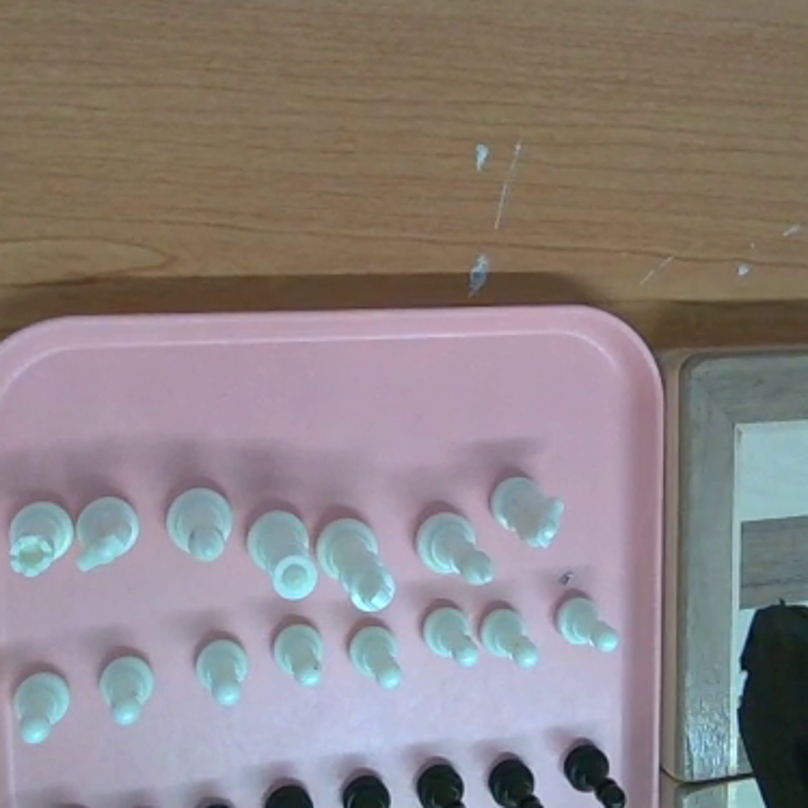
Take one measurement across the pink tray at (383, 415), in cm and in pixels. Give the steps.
Real span ~ 15.4 cm
Edge pixels: (307, 314), (307, 787)
Apparent span = 787 - 314 = 473 px
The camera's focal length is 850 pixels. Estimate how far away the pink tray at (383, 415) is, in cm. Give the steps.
Depth = focal length * real span / apparent span = 850 * 15.4 / 473 = 27.7 cm
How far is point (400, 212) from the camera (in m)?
0.270
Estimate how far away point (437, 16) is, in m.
0.269
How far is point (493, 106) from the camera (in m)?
0.275
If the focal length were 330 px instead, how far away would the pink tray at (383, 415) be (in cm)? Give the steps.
Depth = focal length * real span / apparent span = 330 * 15.4 / 473 = 10.7 cm
